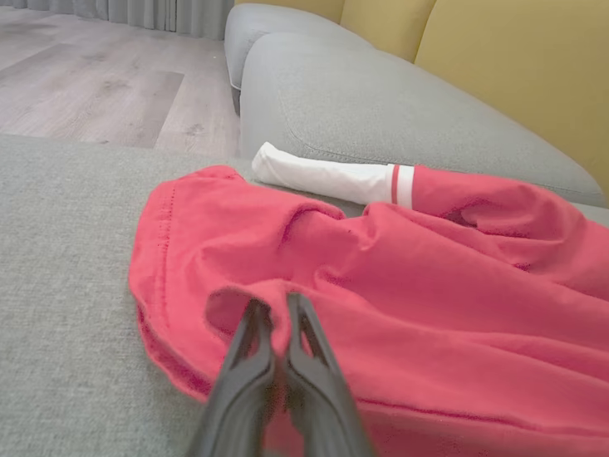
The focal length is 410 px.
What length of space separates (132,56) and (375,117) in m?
2.09

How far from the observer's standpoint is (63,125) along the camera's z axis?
4.266ft

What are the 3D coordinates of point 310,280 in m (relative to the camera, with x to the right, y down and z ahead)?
(0.003, 0.026, 0.203)

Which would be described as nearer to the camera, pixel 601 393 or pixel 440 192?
pixel 601 393

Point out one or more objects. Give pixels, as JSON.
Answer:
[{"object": "red cloth", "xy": [451, 331]}]

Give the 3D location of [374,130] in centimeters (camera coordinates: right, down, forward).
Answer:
(10.1, -14.2, 62.1)

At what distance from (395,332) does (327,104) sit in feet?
1.88

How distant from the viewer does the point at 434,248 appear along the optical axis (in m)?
0.20

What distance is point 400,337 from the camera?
166 mm

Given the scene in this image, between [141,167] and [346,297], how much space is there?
20.2cm

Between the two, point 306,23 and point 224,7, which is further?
point 224,7

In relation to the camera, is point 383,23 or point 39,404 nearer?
point 39,404

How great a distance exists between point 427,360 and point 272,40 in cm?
129.9

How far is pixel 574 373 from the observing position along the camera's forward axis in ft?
0.55

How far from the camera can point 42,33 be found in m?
2.36

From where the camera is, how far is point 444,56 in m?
1.39

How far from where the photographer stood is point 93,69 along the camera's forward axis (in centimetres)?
192.6

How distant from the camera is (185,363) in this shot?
0.456ft
